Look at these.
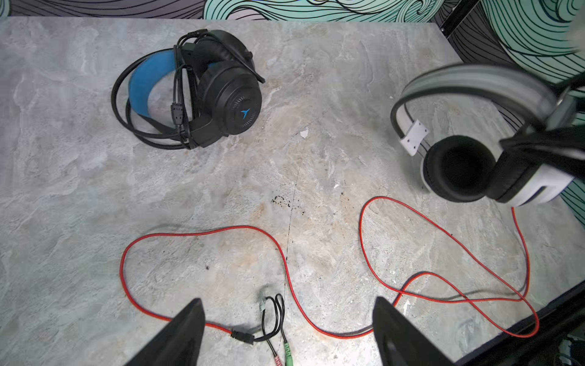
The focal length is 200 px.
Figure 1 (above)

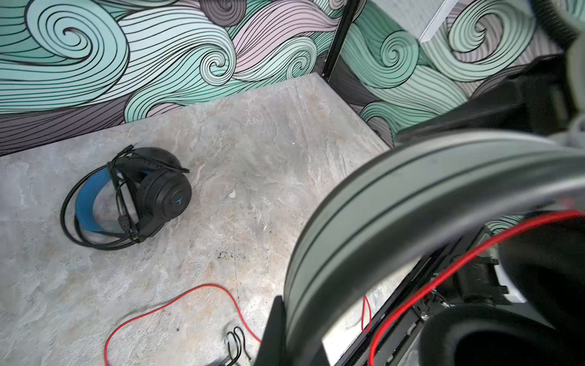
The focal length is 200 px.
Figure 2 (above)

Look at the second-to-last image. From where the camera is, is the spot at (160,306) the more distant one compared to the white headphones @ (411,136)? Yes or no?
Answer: no
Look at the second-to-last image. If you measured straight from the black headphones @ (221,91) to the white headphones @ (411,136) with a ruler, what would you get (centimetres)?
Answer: Just about 28.7 cm.
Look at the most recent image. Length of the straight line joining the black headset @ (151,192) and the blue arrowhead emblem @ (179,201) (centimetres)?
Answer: I'd say 5.7 cm.
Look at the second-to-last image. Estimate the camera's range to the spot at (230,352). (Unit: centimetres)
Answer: It's 25.5 cm away.
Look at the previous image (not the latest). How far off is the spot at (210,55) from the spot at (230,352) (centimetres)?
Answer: roughly 38.3 cm
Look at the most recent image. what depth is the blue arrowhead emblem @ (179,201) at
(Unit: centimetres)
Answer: The camera is 42.5 cm from the blue arrowhead emblem @ (179,201).
